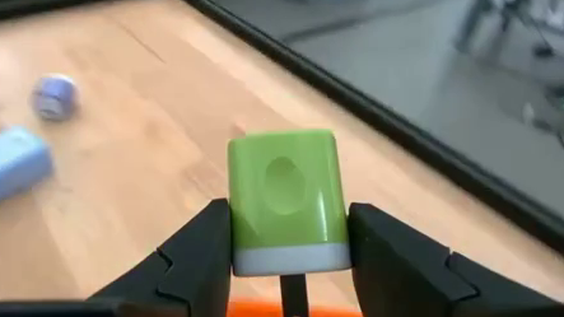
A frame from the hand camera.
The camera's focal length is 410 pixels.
What is the true 3D distance from the point at (150,77) to the point at (312,1)?
A: 284 centimetres
B: 1333 centimetres
C: 796 centimetres
D: 475 centimetres
Answer: A
whether the point at (364,259) is farther from the viewer than the point at (150,77)
A: No
B: Yes
Answer: A
The point at (194,105) vs the point at (312,1): is the first one farther from the camera?
A: No
B: Yes
Answer: A
From the camera's point of view, is the point at (285,242) or the point at (490,158) farther away?
A: the point at (285,242)
B: the point at (490,158)
Answer: B
